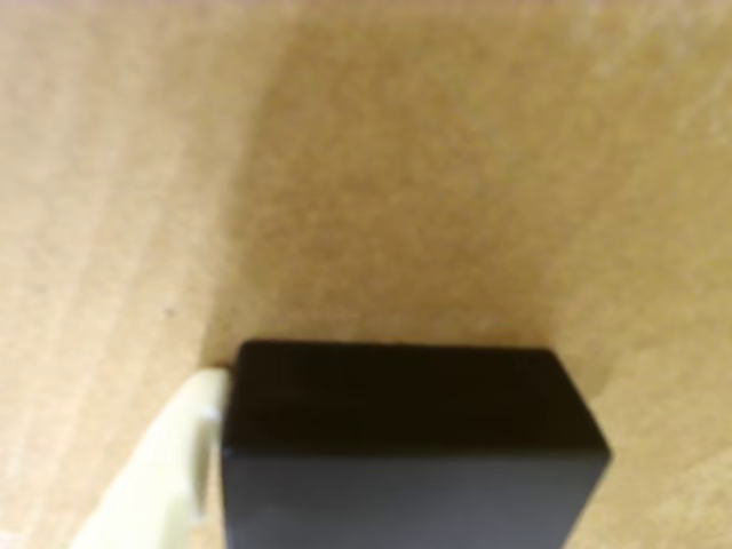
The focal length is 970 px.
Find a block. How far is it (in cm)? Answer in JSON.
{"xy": [412, 439], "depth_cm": 9.7}
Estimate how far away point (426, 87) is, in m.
0.092
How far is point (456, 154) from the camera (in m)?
0.096
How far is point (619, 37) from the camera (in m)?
0.091
